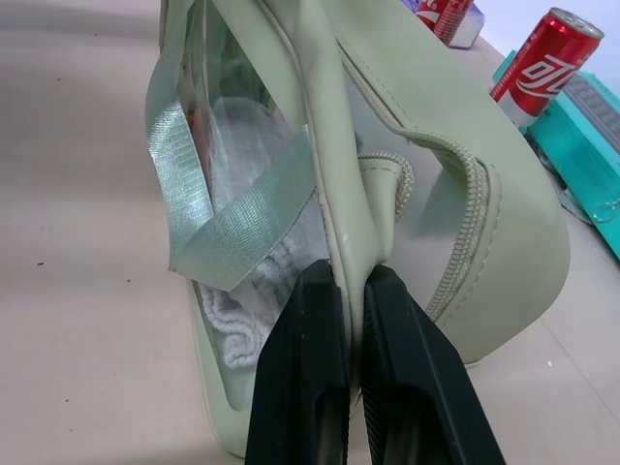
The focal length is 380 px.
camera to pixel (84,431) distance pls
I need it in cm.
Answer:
About 16.3 cm.
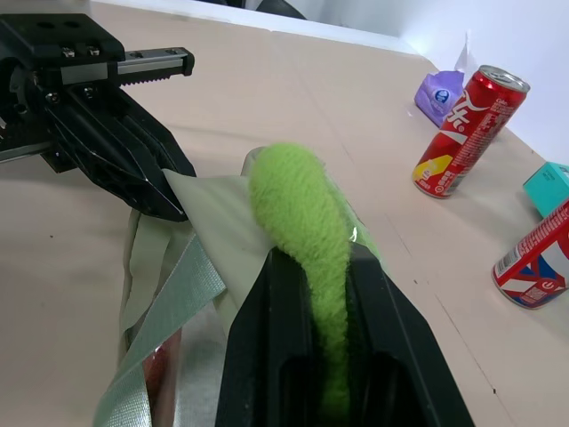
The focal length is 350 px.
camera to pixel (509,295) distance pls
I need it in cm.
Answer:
About 32.4 cm.
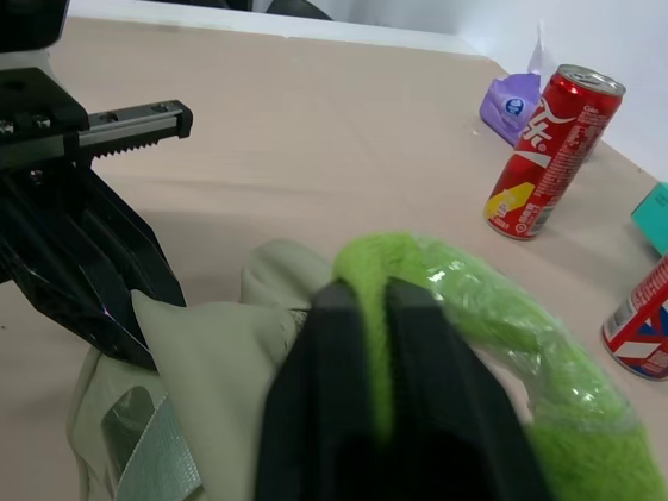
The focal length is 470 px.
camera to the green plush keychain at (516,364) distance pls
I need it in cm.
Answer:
About 9.4 cm.
